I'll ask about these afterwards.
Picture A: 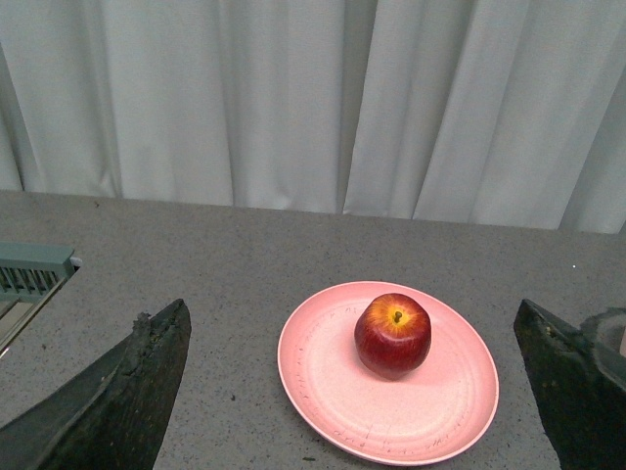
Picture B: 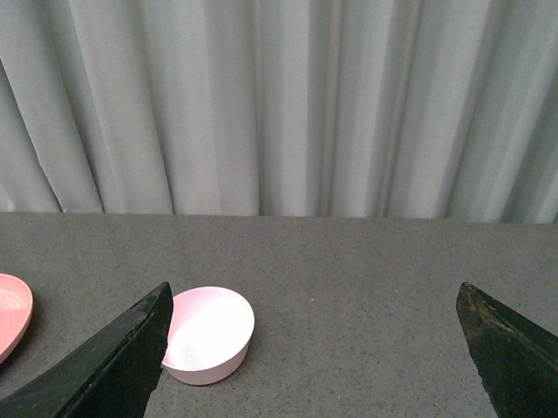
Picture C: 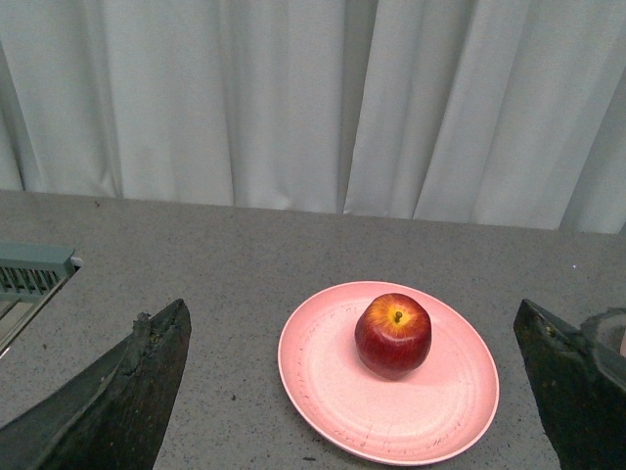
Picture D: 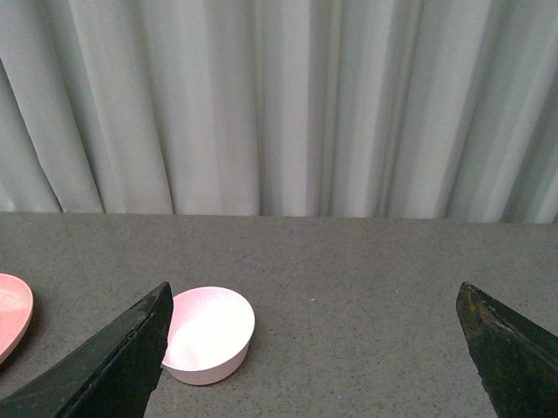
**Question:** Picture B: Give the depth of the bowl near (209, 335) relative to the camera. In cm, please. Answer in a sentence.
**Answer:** Its depth is about 44.3 centimeters.

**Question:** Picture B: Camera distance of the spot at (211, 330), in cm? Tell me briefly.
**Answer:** Looks like 45.1 centimeters.

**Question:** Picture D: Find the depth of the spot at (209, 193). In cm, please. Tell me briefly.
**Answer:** Maybe 68.4 centimeters.

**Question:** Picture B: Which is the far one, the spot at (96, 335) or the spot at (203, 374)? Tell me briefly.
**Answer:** Looks like the spot at (203, 374).

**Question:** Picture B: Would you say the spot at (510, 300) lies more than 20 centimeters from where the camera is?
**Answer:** yes

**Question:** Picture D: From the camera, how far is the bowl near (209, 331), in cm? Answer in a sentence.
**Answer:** I'd estimate 44.9 centimeters.

